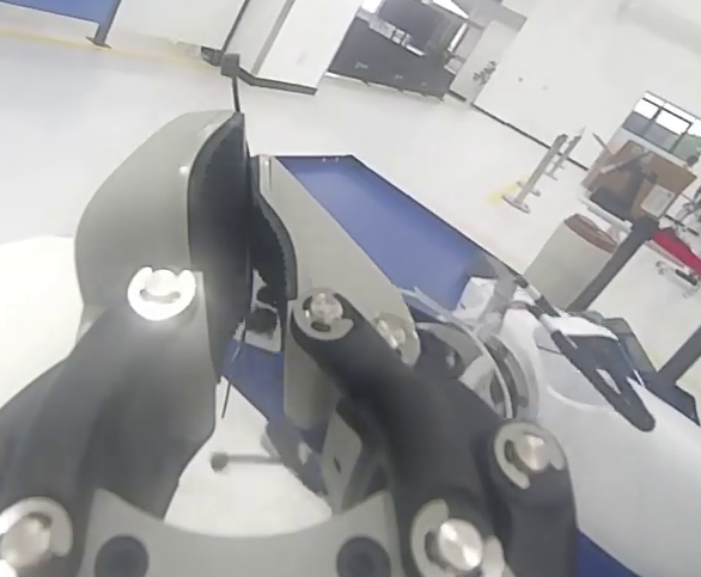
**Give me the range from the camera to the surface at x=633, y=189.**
roughly 2.86 meters

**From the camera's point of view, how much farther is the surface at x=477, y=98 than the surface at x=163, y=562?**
roughly 6.80 meters

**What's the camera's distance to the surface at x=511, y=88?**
roughly 6.85 meters

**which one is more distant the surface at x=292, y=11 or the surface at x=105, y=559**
the surface at x=292, y=11

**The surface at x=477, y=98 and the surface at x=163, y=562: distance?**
roughly 7.34 meters

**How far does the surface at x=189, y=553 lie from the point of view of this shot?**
roughly 0.07 meters

